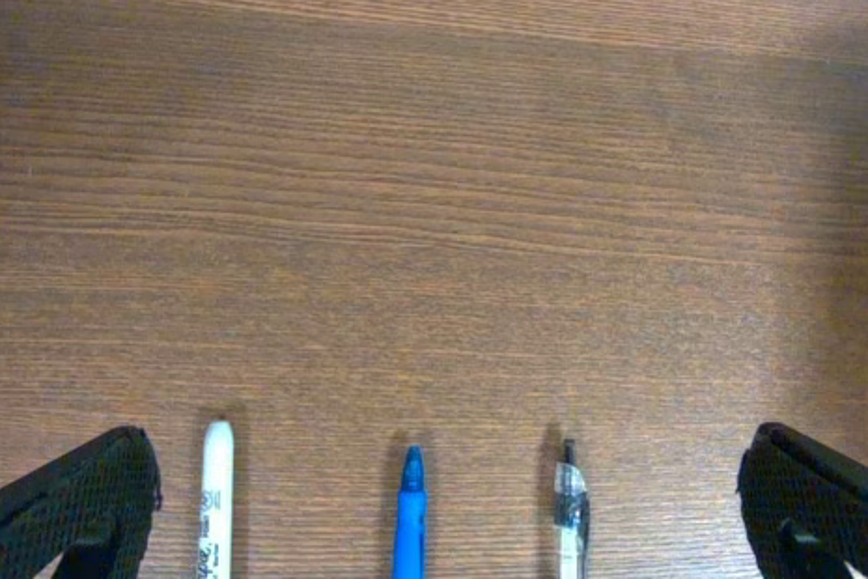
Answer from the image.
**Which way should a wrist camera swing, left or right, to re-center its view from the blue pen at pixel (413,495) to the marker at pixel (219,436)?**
left

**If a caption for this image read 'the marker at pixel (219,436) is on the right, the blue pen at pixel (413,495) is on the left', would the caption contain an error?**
yes

